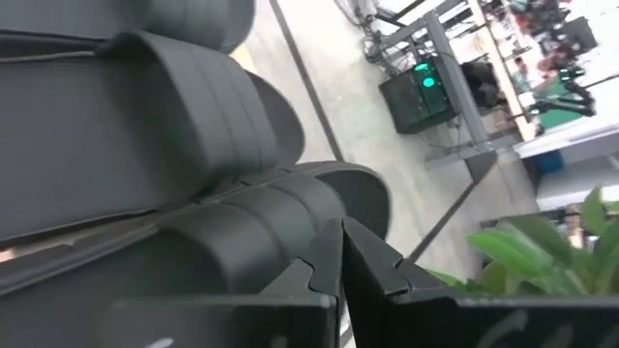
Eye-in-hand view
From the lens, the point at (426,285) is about 0.06 metres away.
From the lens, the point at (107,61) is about 0.17 metres away.
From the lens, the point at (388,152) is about 2.43 metres away.
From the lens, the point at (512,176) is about 4.81 metres away.
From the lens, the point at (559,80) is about 2.49 metres away.
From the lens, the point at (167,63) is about 0.16 metres away.
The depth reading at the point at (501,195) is 4.13 metres.
